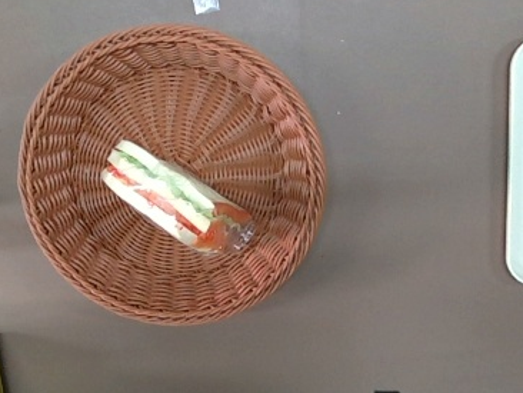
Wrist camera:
Q: Which way, right or left, should the robot turn its wrist to bring the sandwich to the middle of the picture?
A: Left
Q: If the image were rotated by four quarter turns, would the basket @ (183, 90) sit on the right or left?
A: Left
Q: In a selfie-style mirrored version of this photo, is the basket @ (183, 90) on the left side?
A: No
Q: To make more packing room between the gripper and the sandwich, which direction should the sandwich be pushed, as seen from the camera, right or left?
A: Left
